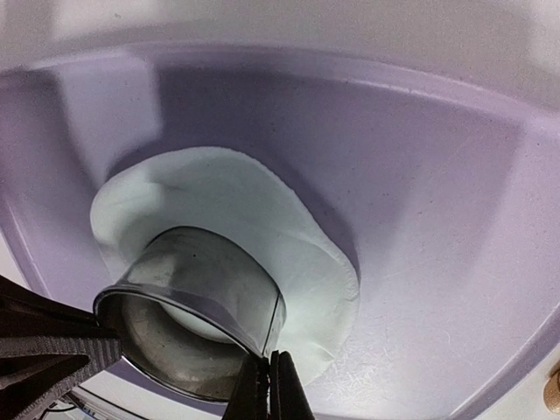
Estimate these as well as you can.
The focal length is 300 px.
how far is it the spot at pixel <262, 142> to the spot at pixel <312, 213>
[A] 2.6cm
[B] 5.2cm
[A]
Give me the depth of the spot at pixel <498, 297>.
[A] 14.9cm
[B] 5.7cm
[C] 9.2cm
[C]
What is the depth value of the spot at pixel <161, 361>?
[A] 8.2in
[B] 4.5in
[B]
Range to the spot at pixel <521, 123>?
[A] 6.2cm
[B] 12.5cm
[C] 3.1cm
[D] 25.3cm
[A]
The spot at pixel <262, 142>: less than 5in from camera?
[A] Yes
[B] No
[A]
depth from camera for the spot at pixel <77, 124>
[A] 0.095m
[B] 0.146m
[A]
